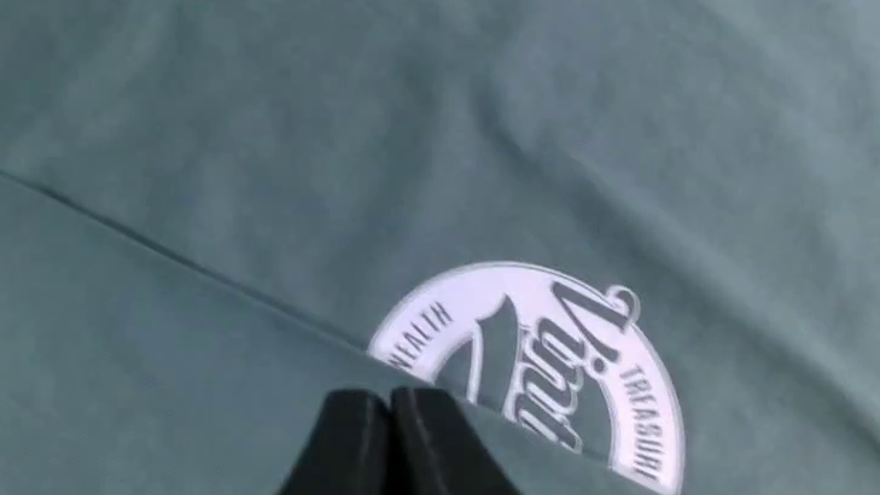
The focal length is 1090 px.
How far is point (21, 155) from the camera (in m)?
0.286
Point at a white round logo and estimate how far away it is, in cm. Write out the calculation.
Position in the image: (493, 307)
Opposite edges: (422, 285), (679, 408)
Apparent size = sqrt((679 - 422)**2 + (408 - 285)**2) = 285 px
True size ~ 7.2 cm
Distance = focal length * true size / apparent size = 1090 * 7.2 / 285 = 27.5 cm
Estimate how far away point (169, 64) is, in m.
0.301
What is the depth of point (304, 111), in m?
0.300
